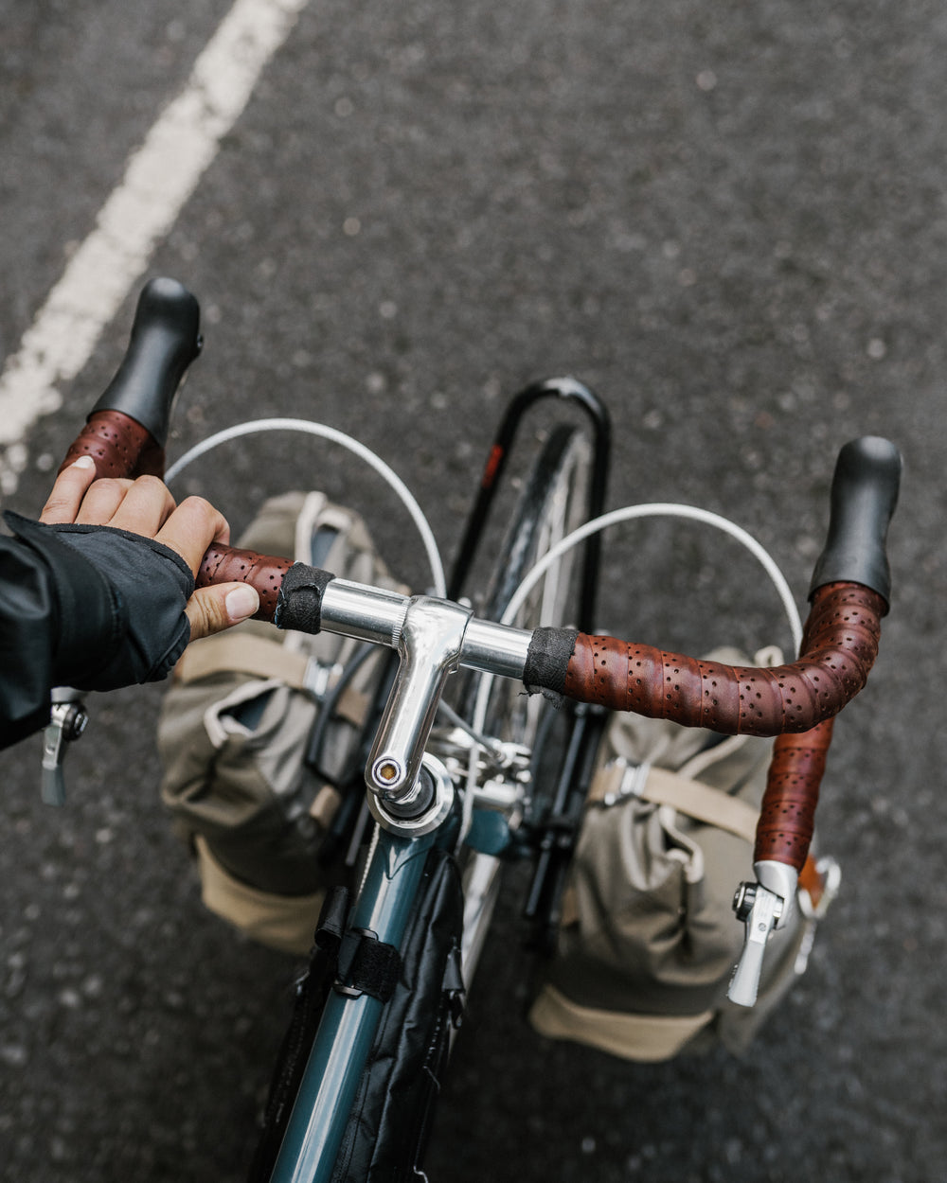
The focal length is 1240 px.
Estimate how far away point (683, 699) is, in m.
0.636
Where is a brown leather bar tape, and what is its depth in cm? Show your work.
Position in the image: (739, 685)
Edge pixels: (547, 687), (876, 654)
Size in the image = sqrt((876 - 547)**2 + (687 - 654)**2) = 331 px
Physical size ~ 17.0 cm
Depth = focal length * physical size / size in the image = 1240 * 17.0 / 331 = 63.7 cm
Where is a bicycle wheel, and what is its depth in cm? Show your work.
Position in the image: (543, 605)
Edge pixels: (467, 979), (566, 425)
Size in the image = sqrt((566 - 467)**2 + (979 - 425)**2) = 563 px
Physical size ~ 45.2 cm
Depth = focal length * physical size / size in the image = 1240 * 45.2 / 563 = 99.6 cm
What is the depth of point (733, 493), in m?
1.300
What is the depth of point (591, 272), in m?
1.362
